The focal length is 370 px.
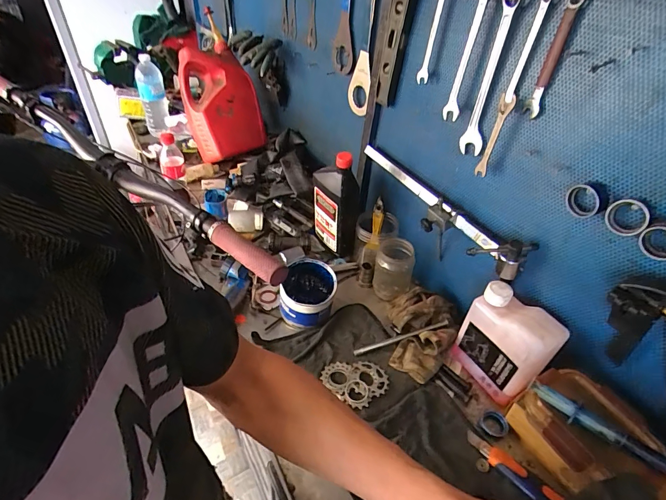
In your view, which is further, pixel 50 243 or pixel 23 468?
pixel 50 243

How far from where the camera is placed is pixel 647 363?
1.470 feet

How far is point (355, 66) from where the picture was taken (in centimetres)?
74.6

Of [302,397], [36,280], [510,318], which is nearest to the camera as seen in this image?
[36,280]

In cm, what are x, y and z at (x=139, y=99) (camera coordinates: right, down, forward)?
(-63.7, -49.5, 121.4)

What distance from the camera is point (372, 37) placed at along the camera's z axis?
2.163ft

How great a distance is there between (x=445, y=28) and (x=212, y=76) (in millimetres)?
691

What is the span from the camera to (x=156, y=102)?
3.783 feet

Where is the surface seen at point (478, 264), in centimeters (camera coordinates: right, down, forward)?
(26.4, 2.7, 66.9)

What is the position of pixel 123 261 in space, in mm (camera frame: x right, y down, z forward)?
(-130, 7, 228)

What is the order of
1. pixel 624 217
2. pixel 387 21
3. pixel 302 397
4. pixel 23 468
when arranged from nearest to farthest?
pixel 23 468 → pixel 302 397 → pixel 624 217 → pixel 387 21

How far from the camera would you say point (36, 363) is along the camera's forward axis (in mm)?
174

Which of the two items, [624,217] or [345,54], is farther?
[345,54]

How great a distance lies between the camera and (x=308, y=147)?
3.399 ft

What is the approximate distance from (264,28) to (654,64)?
96.3 centimetres

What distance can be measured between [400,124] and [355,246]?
272 millimetres

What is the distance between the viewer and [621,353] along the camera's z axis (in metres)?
0.468

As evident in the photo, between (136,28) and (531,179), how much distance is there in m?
1.805

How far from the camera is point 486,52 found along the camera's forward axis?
538 millimetres

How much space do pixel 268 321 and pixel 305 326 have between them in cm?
7.6

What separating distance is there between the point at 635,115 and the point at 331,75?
0.598 metres

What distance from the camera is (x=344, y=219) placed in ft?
2.516

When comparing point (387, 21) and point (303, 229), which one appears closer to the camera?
point (387, 21)
